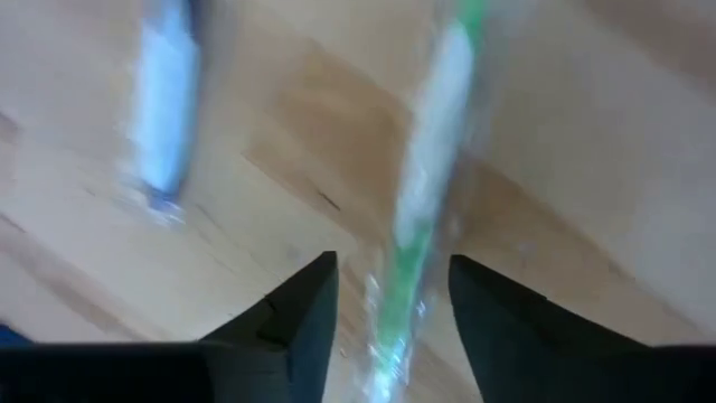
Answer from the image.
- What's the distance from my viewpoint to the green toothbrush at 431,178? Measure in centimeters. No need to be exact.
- About 11 centimeters
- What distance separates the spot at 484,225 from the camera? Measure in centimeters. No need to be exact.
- About 11 centimeters
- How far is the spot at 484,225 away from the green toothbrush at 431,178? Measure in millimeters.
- About 21 millimeters
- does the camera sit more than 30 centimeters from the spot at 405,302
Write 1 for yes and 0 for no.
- 0
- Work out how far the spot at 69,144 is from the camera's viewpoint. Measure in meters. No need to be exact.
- About 0.13 meters
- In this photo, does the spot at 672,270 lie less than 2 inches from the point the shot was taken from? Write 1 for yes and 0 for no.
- 0
